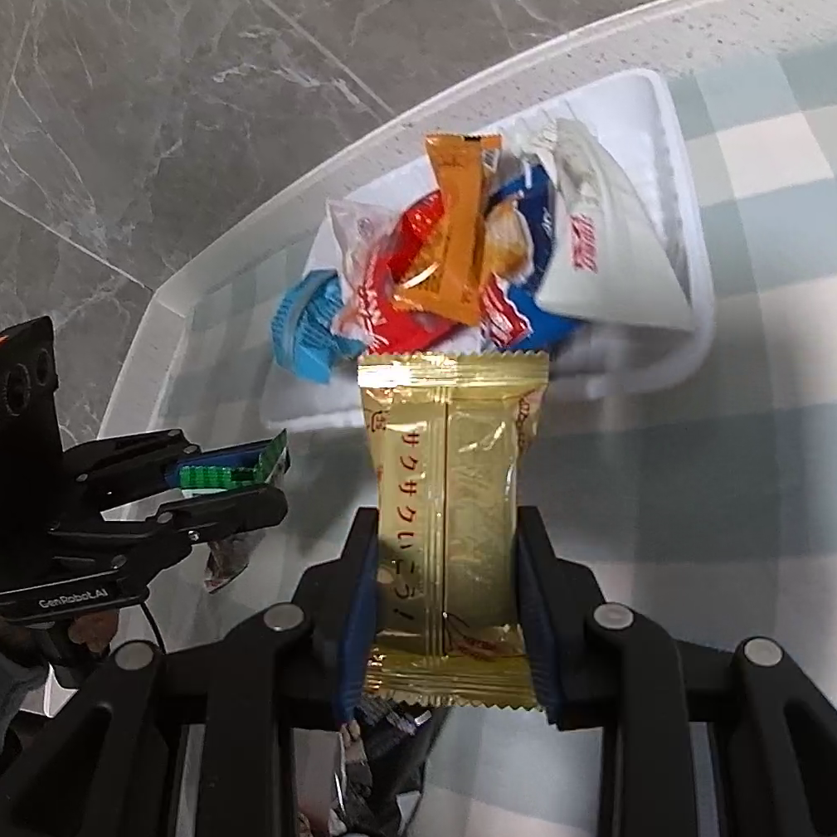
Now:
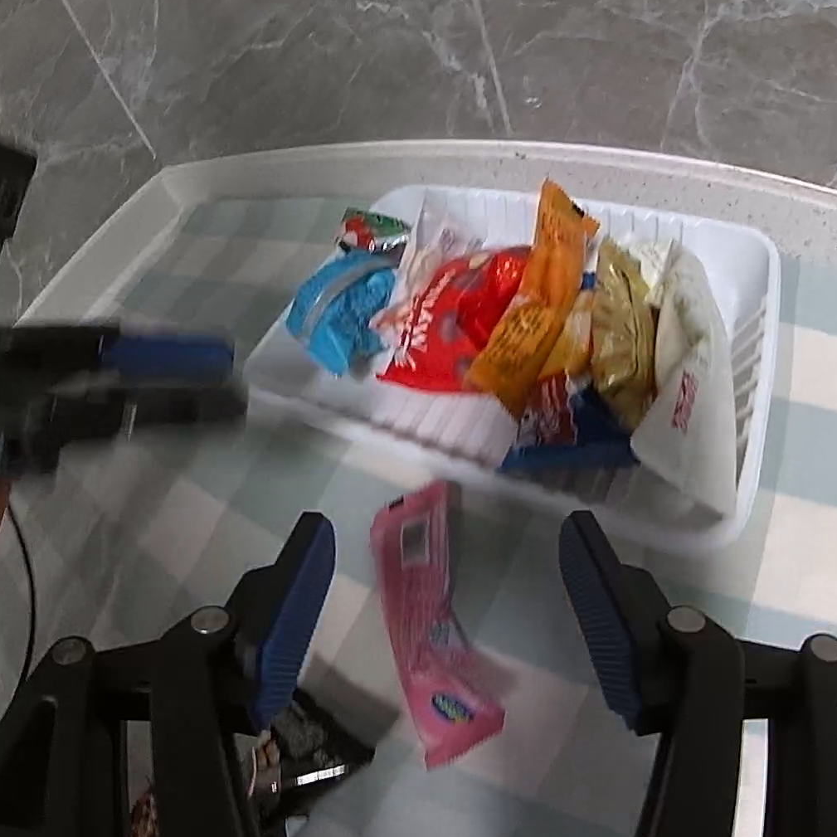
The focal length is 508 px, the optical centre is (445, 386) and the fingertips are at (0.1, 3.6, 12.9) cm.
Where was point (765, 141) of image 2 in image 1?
out of view
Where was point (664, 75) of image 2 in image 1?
out of view
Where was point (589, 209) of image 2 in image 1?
[484, 134]
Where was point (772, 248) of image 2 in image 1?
[653, 75]
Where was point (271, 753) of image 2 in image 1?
[353, 730]
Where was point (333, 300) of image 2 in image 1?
[298, 322]
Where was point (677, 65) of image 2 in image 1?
out of view
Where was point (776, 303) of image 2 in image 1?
[673, 119]
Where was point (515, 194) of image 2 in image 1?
[422, 158]
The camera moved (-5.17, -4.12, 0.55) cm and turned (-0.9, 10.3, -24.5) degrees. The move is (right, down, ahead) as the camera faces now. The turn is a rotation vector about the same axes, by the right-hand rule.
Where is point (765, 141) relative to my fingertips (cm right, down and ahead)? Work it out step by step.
Match in image 1: out of view, so can't triangulate
Estimated depth ≈ 22.2 cm
Right of the camera ≈ 18.3 cm
Down from the camera ≈ -14.0 cm
From the fingertips = (right, down, depth) − fingertips = (18.3, -14.0, 22.2) − (0.1, 3.6, 12.9) = (18.2, -17.6, 9.3) cm
Between the fingers? no
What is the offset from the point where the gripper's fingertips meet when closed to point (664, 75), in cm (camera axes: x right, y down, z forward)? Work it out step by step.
Match in image 1: out of view, so can't triangulate
Estimated depth ≈ 22.4 cm
Right of the camera ≈ 12.2 cm
Down from the camera ≈ -17.4 cm
From the fingertips = (right, down, depth) − fingertips = (12.2, -17.4, 22.4) − (0.1, 3.6, 12.9) = (12.1, -21.0, 9.5) cm
Between the fingers? no
